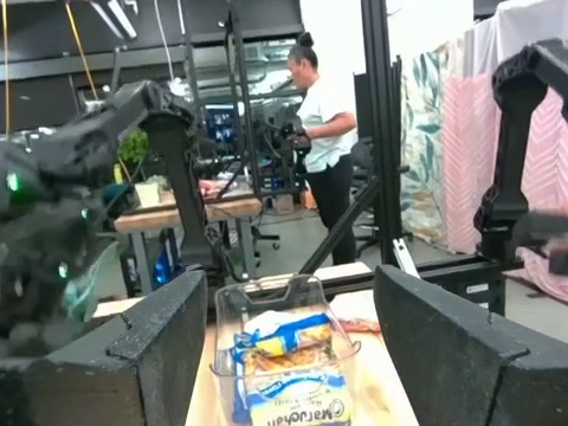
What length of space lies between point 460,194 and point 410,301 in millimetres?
3549

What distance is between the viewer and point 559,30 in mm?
2281

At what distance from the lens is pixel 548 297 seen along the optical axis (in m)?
2.513

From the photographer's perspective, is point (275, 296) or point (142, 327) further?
point (275, 296)

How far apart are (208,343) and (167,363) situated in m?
0.643

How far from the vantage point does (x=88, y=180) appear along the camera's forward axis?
39.3 cm

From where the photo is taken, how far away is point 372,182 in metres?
0.755

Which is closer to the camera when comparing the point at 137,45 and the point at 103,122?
the point at 103,122

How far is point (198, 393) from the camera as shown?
53.1 cm

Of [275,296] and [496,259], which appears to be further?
[496,259]

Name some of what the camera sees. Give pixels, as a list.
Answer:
- person (323, 130)

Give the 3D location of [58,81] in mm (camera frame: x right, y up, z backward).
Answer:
(-2599, 1524, -4216)

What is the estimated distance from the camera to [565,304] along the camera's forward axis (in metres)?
2.409

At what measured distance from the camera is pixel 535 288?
104.89 inches

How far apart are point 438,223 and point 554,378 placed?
388.4cm

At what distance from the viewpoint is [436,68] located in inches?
142.36

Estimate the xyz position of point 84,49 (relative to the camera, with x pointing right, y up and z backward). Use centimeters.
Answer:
(-228.7, 188.2, -422.0)

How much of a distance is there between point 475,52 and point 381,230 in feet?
9.340
